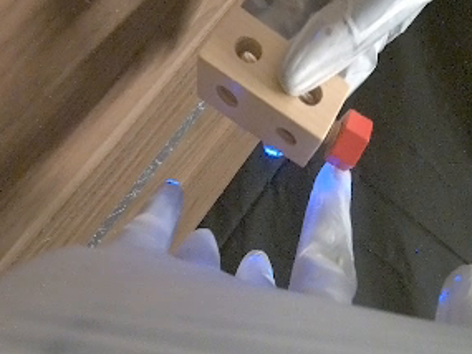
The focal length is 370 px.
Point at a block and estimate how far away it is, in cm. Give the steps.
Location: (264, 83)
Endpoints: (207, 43), (328, 129)
Apparent span = sqrt((328 - 207)^2 + (129 - 43)^2) = 148 px
Real span ≈ 6.2 cm
Depth = focal length * real span / apparent span = 370 * 6.2 / 148 = 15.5 cm
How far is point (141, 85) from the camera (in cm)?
26.6
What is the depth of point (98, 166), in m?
0.275
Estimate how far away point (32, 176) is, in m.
0.221
